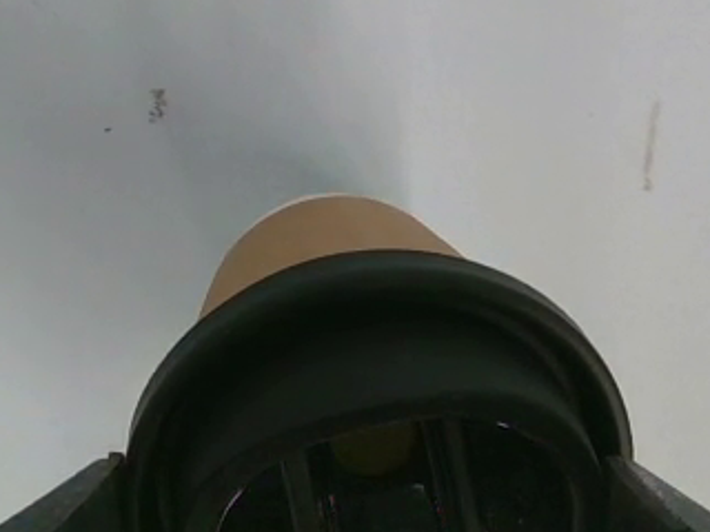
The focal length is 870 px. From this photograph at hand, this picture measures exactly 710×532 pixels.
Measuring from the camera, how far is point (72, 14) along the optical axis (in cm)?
22.2

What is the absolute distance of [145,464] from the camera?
0.136 m

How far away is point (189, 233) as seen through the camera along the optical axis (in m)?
0.242

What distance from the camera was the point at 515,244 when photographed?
0.261m

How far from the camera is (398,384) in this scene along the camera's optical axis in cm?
12.2

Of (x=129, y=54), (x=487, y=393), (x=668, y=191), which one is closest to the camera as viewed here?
(x=487, y=393)

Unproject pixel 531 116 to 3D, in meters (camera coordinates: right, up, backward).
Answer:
(0.050, 0.042, -0.250)

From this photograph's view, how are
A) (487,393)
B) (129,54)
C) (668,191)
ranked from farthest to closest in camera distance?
(668,191) > (129,54) > (487,393)

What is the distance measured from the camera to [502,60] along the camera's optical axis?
9.61 inches

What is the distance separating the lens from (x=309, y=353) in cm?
13.0

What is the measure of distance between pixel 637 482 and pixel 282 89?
0.482 ft

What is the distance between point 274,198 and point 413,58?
53mm

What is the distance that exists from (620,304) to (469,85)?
0.086 meters

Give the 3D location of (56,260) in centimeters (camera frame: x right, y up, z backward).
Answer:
(-8.1, 0.1, -23.8)

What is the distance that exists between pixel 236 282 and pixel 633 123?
0.470ft

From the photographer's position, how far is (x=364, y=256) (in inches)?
5.35

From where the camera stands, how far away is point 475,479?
0.444ft

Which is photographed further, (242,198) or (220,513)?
(242,198)

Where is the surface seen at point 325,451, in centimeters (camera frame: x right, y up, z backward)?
(-0.5, -2.9, -13.6)

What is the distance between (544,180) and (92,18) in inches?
5.09

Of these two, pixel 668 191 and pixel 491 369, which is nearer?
pixel 491 369

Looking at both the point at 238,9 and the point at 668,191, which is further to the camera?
the point at 668,191

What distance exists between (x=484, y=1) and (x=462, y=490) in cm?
14.9
